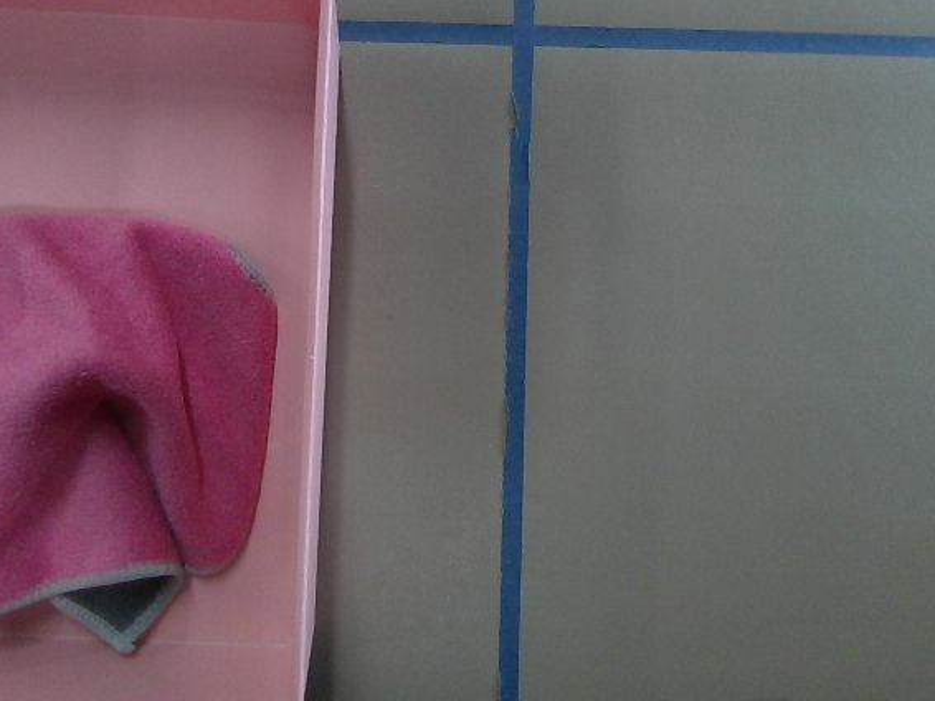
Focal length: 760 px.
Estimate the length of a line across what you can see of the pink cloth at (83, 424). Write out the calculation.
Actual span ≈ 19.0 cm
Edges: (65, 611), (104, 216)
Span in the image = √((104 − 65)² + (611 − 216)²) = 397 px
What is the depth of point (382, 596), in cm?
37.9
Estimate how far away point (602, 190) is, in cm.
37.8
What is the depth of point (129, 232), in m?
0.355
